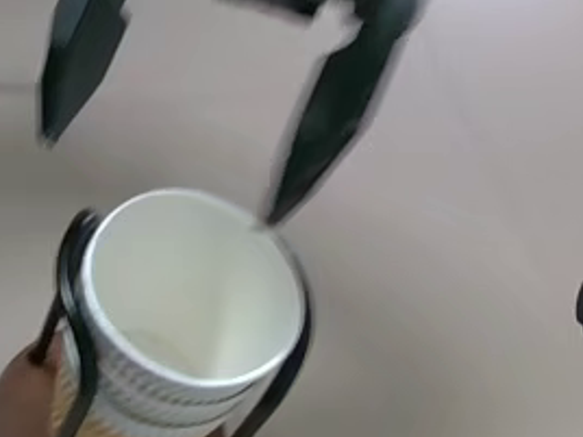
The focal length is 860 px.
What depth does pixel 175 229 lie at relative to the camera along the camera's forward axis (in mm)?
296

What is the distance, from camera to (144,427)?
29.3 centimetres

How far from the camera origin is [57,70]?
0.272 metres

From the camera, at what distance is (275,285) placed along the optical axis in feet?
0.956

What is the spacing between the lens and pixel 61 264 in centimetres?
26.1

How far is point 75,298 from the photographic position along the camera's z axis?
0.846 ft
